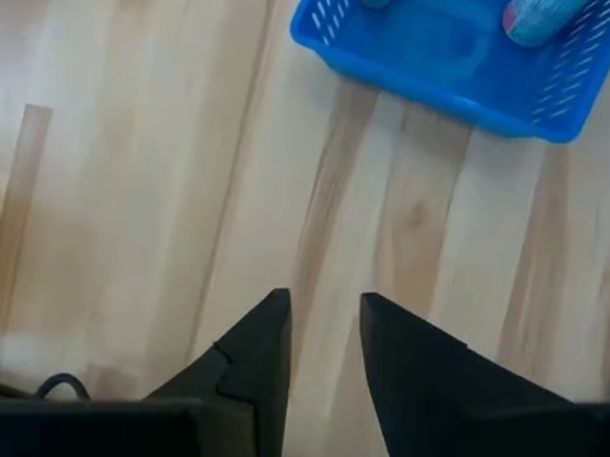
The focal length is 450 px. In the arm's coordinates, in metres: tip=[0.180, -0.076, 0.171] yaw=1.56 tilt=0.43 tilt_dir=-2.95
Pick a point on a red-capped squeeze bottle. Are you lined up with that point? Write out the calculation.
Red-capped squeeze bottle: pixel (548, 2)
Where the gripper would land: (327, 281)
Offset right in the picture ~ 0.110 m
Offset up in the picture ~ 0.140 m
Picture right, in the arm's axes = (cos(yaw), sin(yaw)) = (cos(1.56), sin(1.56)) = (0.011, 1.000)
Picture up, in the arm's axes = (-sin(yaw), cos(yaw)) = (-1.000, 0.011)
Move = offset right * picture right + offset up * picture up = 0.110 * (0.011, 1.000) + 0.140 * (-1.000, 0.011) = (-0.139, 0.112) m
New position = tip + move = (0.180, -0.076) + (-0.139, 0.112) = (0.041, 0.036) m
Length of the move = sqrt((-0.139)**2 + 0.112**2) = 0.179 m
Lined up (within 0.02 m)? 0.179 >= 0.02, so no
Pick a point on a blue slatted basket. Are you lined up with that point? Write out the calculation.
Blue slatted basket: pixel (428, 48)
Where the gripper would land: (327, 281)
Offset right in the picture ~ 0.064 m
Offset up in the picture ~ 0.146 m
Picture right, in the arm's axes = (cos(yaw), sin(yaw)) = (cos(1.56), sin(1.56)) = (0.011, 1.000)
Picture up, in the arm's axes = (-sin(yaw), cos(yaw)) = (-1.000, 0.011)
Move = offset right * picture right + offset up * picture up = 0.064 * (0.011, 1.000) + 0.146 * (-1.000, 0.011) = (-0.145, 0.066) m
New position = tip + move = (0.180, -0.076) + (-0.145, 0.066) = (0.035, -0.010) m
Length of the move = sqrt((-0.145)**2 + 0.066**2) = 0.159 m
Lined up (within 0.02 m)? 0.159 >= 0.02, so no
